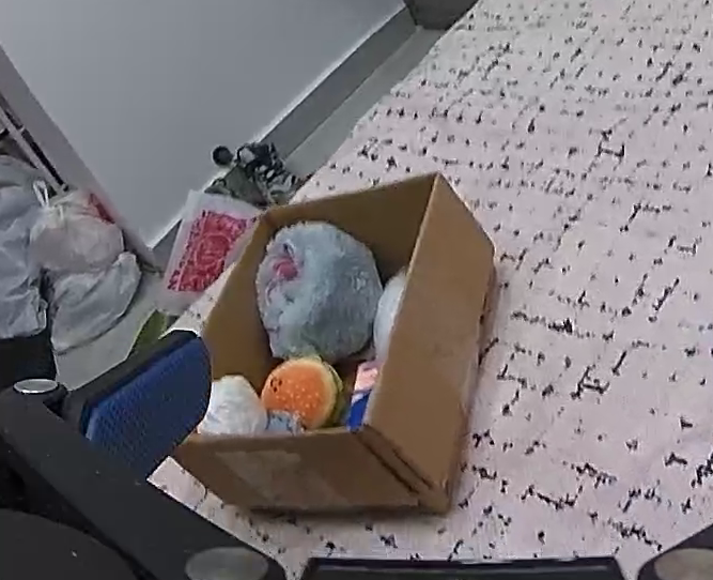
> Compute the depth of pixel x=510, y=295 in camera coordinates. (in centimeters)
53.0 centimeters
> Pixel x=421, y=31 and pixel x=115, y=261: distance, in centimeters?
96.2 centimeters
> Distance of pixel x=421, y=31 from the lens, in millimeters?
1959 millimeters
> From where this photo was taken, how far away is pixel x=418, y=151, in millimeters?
703 millimeters
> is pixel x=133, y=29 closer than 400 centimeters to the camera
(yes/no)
yes
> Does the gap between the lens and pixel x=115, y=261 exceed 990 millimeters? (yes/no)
yes
